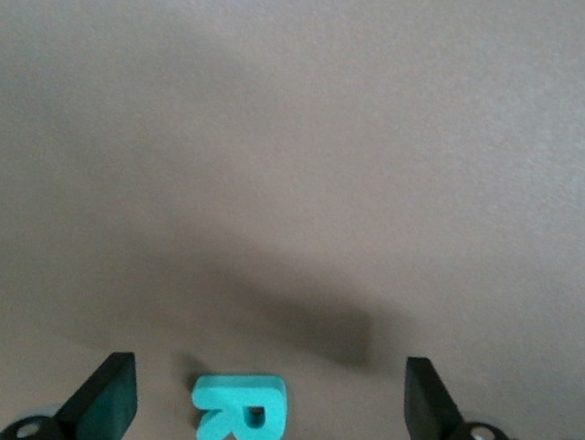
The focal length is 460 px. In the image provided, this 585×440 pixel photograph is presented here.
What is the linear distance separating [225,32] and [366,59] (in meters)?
0.05

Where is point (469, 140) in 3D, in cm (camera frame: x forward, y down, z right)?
(14.6, -2.6, 5.7)

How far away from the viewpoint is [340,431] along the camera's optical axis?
17.4cm

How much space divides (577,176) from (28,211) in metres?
0.19

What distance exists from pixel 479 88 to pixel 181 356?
140mm

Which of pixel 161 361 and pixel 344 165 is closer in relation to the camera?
pixel 344 165

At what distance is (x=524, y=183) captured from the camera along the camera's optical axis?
147mm

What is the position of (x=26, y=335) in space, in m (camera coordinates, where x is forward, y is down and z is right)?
(0.178, 0.044, -0.102)

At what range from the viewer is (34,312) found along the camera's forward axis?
17.5 cm

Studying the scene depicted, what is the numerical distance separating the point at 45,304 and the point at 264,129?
106mm

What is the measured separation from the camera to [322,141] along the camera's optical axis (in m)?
0.15

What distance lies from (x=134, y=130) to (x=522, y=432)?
176 mm

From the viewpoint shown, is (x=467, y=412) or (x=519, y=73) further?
(x=467, y=412)

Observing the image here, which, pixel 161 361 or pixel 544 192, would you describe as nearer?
pixel 544 192

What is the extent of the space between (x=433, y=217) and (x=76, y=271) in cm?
12.9

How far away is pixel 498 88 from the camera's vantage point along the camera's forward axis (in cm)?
14.1

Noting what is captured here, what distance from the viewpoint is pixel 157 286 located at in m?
0.17

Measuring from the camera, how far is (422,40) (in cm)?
14.1

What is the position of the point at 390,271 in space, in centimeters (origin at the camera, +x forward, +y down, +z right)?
(15.8, 1.8, 3.4)

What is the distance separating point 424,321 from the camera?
0.16m

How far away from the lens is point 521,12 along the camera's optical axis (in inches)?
5.35
